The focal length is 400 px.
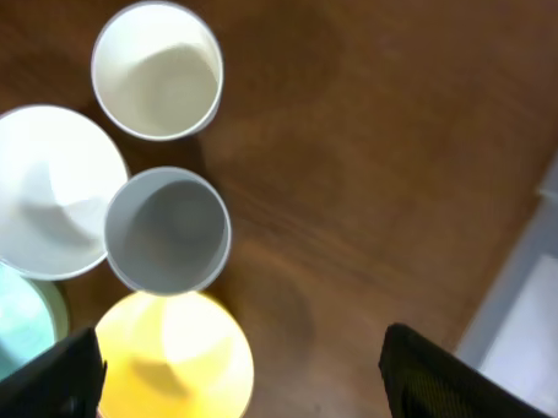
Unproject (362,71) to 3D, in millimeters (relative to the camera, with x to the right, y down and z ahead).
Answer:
(64, -106, 313)

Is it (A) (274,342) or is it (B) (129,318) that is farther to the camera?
(A) (274,342)

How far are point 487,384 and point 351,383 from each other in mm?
289

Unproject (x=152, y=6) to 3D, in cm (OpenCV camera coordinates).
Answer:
(-7.2, -11.5, 21.8)

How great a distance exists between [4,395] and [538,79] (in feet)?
1.241

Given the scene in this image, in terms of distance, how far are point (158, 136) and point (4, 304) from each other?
21.8 centimetres

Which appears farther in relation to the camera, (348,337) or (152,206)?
(348,337)

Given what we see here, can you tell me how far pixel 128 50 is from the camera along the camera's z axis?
248 millimetres

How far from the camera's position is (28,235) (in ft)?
0.968

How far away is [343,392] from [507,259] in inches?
6.65

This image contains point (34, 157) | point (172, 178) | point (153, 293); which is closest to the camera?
point (153, 293)

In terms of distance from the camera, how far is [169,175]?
0.247 metres

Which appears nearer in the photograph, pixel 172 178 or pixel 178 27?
pixel 178 27

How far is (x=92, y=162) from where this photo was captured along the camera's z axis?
0.302 m

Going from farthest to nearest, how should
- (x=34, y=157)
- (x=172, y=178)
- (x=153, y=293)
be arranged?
(x=34, y=157)
(x=172, y=178)
(x=153, y=293)

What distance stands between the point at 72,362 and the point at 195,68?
25.5 cm

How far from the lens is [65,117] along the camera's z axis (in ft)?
0.863

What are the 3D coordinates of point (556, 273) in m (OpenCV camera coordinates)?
(0.218, 0.051, 0.331)

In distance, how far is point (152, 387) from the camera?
320 millimetres

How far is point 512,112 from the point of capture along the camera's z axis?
0.321 m

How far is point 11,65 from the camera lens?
300mm

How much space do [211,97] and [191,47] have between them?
0.048m

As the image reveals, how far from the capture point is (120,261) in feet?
0.782
